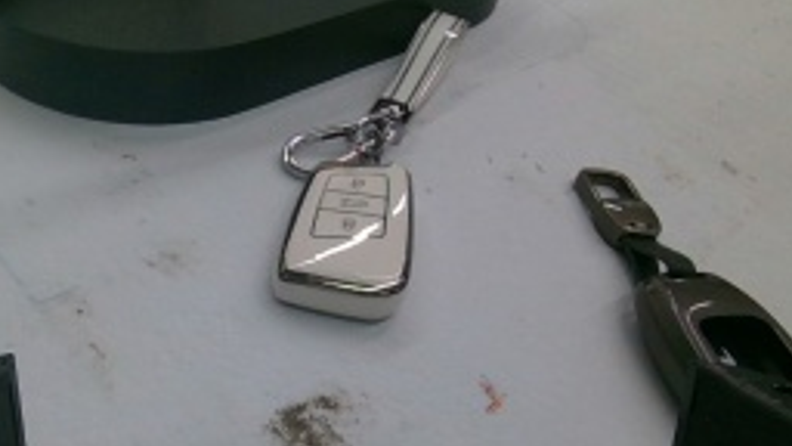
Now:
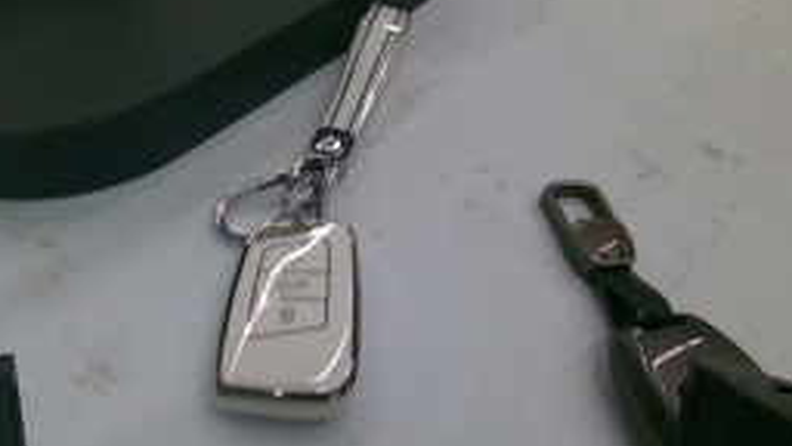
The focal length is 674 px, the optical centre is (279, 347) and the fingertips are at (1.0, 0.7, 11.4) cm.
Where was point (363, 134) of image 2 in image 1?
[419, 110]
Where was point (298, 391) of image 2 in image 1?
[353, 287]
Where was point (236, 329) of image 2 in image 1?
[300, 234]
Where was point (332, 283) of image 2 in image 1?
[390, 206]
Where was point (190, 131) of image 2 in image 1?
[266, 84]
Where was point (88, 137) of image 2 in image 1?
[181, 66]
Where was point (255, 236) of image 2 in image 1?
[319, 167]
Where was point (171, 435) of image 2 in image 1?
[232, 315]
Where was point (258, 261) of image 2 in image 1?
[323, 183]
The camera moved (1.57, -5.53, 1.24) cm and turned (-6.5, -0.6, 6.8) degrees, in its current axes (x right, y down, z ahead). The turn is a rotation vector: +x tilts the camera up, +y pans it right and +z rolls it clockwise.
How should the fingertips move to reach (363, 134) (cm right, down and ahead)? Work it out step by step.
Same point in image 1: (419, 110)
Lens distortion: small
With the camera's turn undone = (419, 110) rotated by (6.5, 0.6, -6.8) degrees = (398, 3)
Disparity in y = 3 - 134 = -131 px
Pixels from centre = 3 - 347 = -344 px
Depth = (focal length * move down - pixels from centre * move ahead) / disparity = (674 * (-5.53) - (-344) * 1.24) / (-131) = (-3727.22 - (-426.56)) / (-131) = -3300.66 / (-131) = 25.2 cm
Right of the camera = (x - centre x) * depth / focal length = (363 - 279) * 25.2 / 674 = 3.1 cm
Down from the camera = (y - centre y) * depth / focal length = (134 - 347) * 25.2 / 674 = -8.0 cm
From the fingertips = (right, down, depth) - fingertips = (3.1, -8.0, 25.2) - (1.0, 0.7, 11.4) = (2.1, -8.7, 13.8) cm
Would closing now pinch that exact spot? no
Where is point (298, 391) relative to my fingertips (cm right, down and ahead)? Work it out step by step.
Same point in image 1: (353, 287)
Lens distortion: small
With the camera's turn undone = (353, 287) rotated by (6.5, 0.6, -6.8) degrees = (349, 200)
Disparity in y = 200 - 391 = -191 px
Pixels from centre = 200 - 347 = -147 px
Depth = (focal length * move down - pixels from centre * move ahead) / disparity = (674 * (-5.53) - (-147) * 1.24) / (-191) = (-3727.22 - (-182.28)) / (-191) = -3544.94 / (-191) = 18.6 cm
Right of the camera = (x - centre x) * depth / focal length = (298 - 279) * 18.6 / 674 = 0.5 cm
Down from the camera = (y - centre y) * depth / focal length = (391 - 347) * 18.6 / 674 = 1.2 cm
From the fingertips = (right, down, depth) - fingertips = (0.5, 1.2, 18.6) - (1.0, 0.7, 11.4) = (-0.5, 0.5, 7.2) cm
Would closing now pinch that exact spot? no
